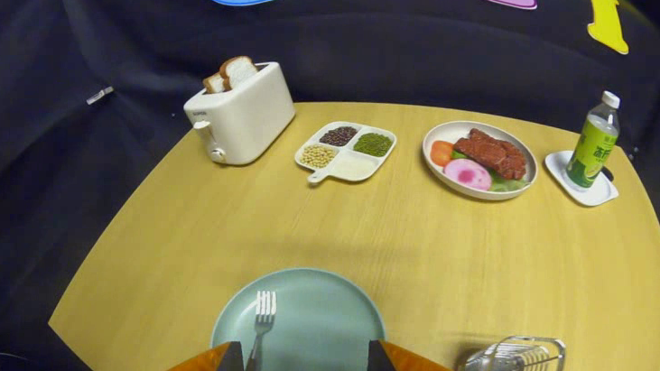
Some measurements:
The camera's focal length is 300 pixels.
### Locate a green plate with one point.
<326, 347>

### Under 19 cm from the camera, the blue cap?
Not in view.

